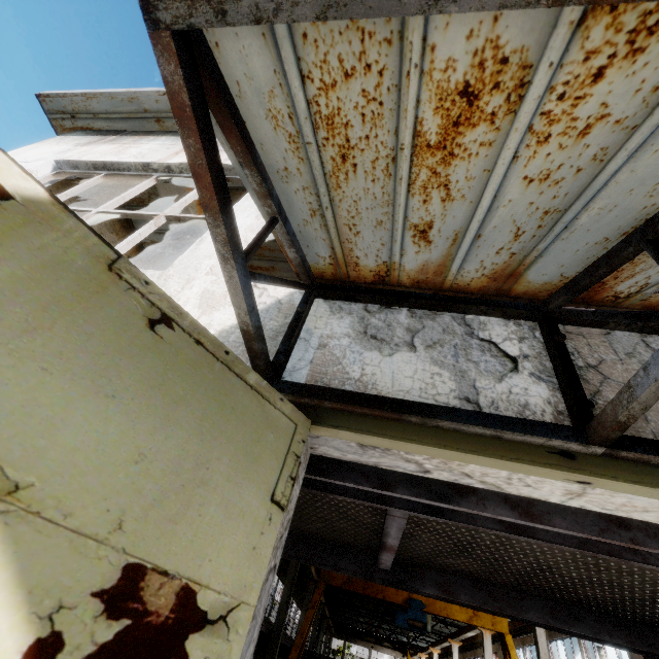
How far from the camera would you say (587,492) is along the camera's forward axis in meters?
1.43

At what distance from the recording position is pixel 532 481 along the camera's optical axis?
1468mm

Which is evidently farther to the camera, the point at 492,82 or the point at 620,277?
the point at 620,277

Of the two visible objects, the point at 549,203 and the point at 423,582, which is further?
the point at 423,582

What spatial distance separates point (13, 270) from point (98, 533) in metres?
0.70

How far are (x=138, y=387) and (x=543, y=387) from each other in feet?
5.88

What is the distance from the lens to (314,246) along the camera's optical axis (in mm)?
1818

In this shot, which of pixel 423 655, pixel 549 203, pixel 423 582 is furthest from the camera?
pixel 423 655

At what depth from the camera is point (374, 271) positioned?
1987 mm

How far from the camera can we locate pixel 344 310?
2.18 metres

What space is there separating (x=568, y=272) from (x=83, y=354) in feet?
6.64

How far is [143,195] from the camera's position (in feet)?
24.7

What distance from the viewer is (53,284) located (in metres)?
0.90

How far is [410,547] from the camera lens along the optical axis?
2816 millimetres

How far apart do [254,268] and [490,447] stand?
761 cm

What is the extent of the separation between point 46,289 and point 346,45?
39.4 inches

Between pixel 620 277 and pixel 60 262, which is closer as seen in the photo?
pixel 60 262

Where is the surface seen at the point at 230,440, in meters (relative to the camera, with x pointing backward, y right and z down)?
(-1.17, -0.35, 0.39)

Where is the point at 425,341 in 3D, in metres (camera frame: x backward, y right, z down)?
(-1.94, 0.57, 0.07)

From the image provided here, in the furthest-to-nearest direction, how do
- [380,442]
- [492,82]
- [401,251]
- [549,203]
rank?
[401,251] > [380,442] > [549,203] > [492,82]

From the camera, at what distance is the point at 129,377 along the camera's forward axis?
38.5 inches

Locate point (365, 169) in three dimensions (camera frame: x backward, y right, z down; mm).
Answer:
(-1196, 129, -581)

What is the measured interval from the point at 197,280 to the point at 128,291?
1.52 meters
